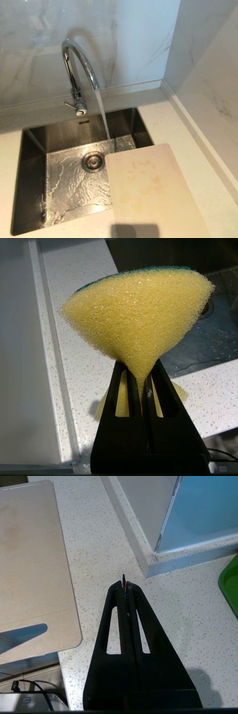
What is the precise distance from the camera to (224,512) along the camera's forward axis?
1.024ft

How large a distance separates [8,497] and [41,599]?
258 mm

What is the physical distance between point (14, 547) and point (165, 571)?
27.6 centimetres

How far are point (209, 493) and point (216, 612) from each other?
0.179 meters

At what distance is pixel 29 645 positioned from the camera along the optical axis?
303 millimetres

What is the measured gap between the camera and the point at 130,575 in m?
0.370

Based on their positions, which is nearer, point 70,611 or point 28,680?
point 70,611

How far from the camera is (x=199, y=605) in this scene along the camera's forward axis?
35.3cm

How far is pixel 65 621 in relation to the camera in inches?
12.71

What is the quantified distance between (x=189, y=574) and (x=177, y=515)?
12.5cm

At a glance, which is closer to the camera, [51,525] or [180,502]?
[180,502]

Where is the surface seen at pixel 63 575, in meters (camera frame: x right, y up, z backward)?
(-0.096, 0.034, -0.358)

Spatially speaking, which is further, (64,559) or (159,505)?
(64,559)

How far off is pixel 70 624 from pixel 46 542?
168 millimetres

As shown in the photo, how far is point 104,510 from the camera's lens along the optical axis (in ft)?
1.422

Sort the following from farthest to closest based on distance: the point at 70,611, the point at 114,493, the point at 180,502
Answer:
the point at 114,493 → the point at 70,611 → the point at 180,502

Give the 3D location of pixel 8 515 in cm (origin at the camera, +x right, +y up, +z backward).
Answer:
(-22.2, 16.0, -40.8)

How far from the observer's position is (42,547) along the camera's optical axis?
0.379 meters

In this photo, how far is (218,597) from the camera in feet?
1.187

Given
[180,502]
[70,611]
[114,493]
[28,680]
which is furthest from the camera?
[28,680]

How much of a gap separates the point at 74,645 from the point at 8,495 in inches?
13.91

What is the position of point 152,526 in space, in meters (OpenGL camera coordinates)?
(0.050, 0.103, -0.322)

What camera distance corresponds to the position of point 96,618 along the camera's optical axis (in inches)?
13.04
